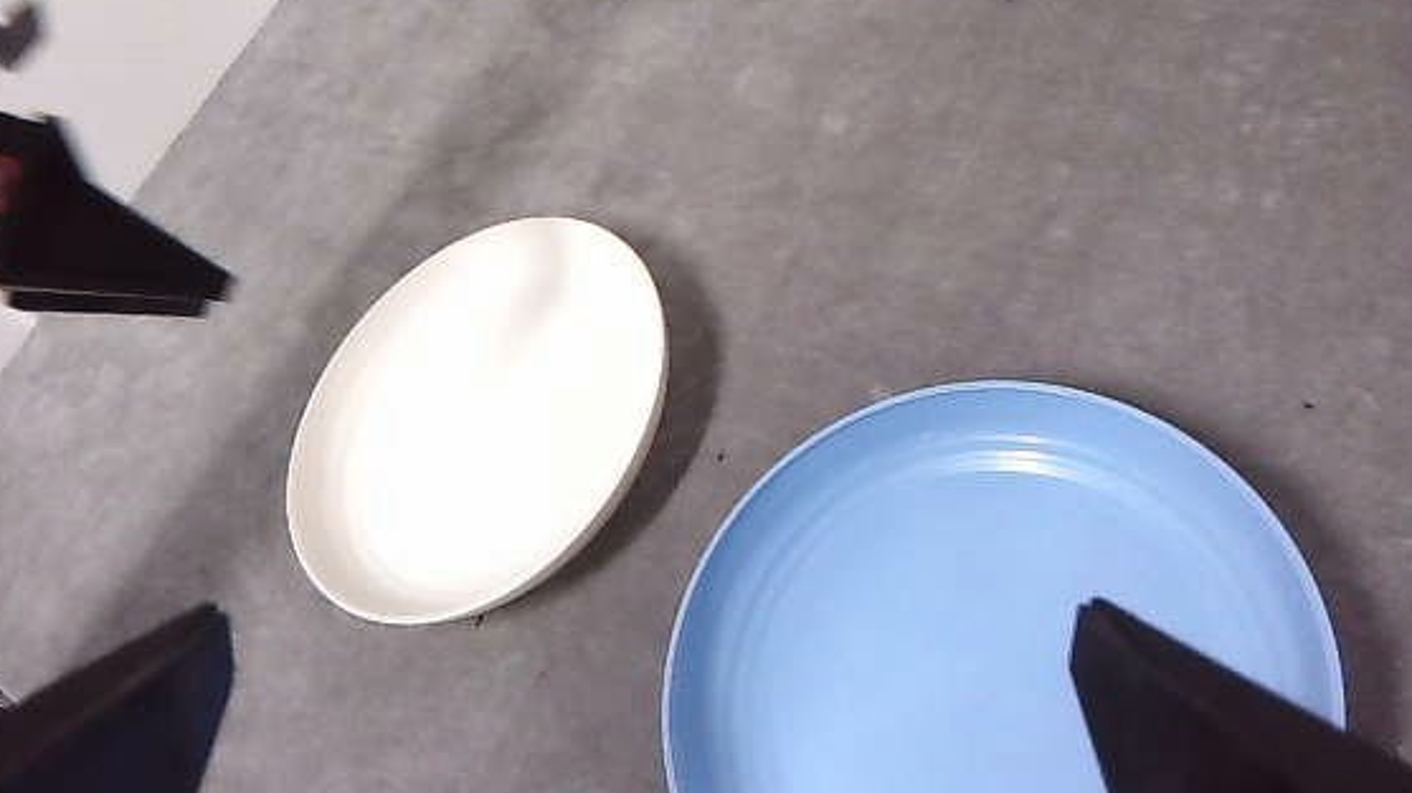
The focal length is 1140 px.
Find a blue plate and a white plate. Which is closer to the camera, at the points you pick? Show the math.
Blue plate: pixel (1000, 685), depth ≈ 35.6 cm
White plate: pixel (482, 419), depth ≈ 52.7 cm
Depths: 35.6 < 52.7
Closer: blue plate
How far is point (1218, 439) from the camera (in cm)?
36.7
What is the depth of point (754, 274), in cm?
49.5
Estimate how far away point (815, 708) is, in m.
0.378
